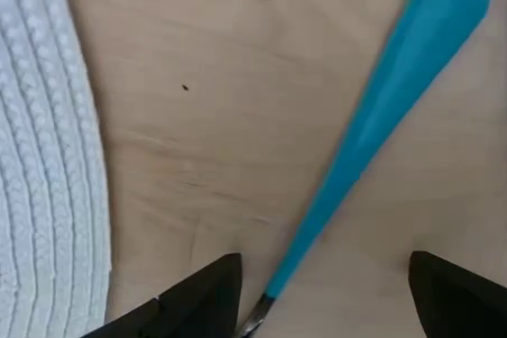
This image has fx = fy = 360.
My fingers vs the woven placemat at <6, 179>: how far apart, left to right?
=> Left 3.6 inches.
